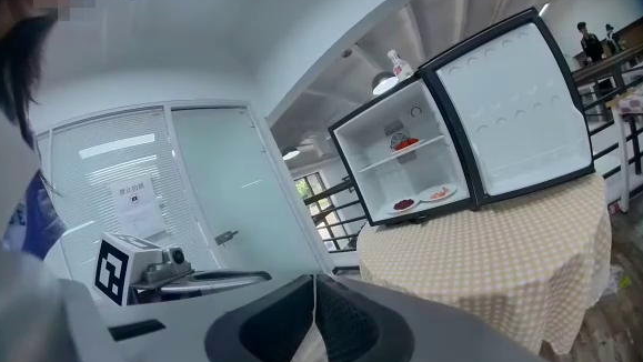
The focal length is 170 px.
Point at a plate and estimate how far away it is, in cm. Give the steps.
Pixel: (391, 209)
Edge pixels: (385, 212), (418, 198)
Size in pixels = sqrt((418 - 385)**2 + (212 - 198)**2) = 36 px
Actual size ~ 14.7 cm
Depth = focal length * actual size / size in pixels = 170 * 14.7 / 36 = 69.4 cm
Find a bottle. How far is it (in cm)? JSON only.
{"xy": [403, 71], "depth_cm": 55.0}
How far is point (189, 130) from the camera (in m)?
1.33
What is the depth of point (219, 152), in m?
1.51
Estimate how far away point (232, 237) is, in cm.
137.6
